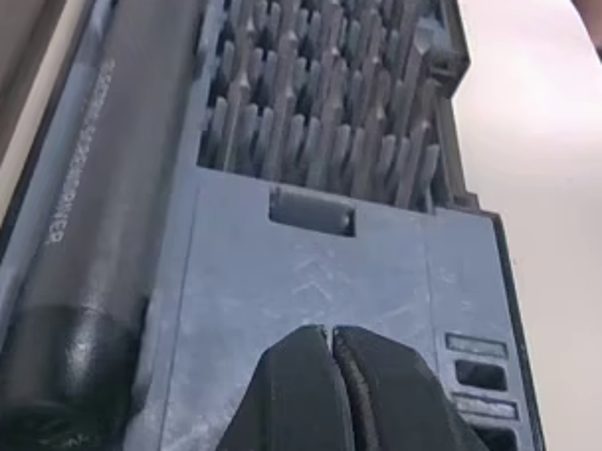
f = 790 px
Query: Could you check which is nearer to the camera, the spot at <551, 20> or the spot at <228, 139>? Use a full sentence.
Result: Weighing the spot at <551, 20> against the spot at <228, 139> for camera distance, the nearer is the spot at <228, 139>.
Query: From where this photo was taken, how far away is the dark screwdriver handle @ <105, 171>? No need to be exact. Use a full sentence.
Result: The dark screwdriver handle @ <105, 171> appears at a camera distance of 112 millimetres.
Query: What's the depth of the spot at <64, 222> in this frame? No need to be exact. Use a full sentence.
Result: Seen from the camera, the spot at <64, 222> lies at a depth of 104 millimetres.
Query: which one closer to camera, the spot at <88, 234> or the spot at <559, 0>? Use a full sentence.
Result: For the spot at <88, 234> versus the spot at <559, 0>, closer to the camera is the spot at <88, 234>.
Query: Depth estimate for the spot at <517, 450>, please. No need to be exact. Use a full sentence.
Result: By my estimate, the spot at <517, 450> is 105 millimetres from the camera.
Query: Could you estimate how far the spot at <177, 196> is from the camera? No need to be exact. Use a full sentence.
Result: In this image, the depth of the spot at <177, 196> is roughly 121 millimetres.
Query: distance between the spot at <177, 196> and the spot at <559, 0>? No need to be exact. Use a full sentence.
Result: The 3D distance between the spot at <177, 196> and the spot at <559, 0> comes to 168 millimetres.
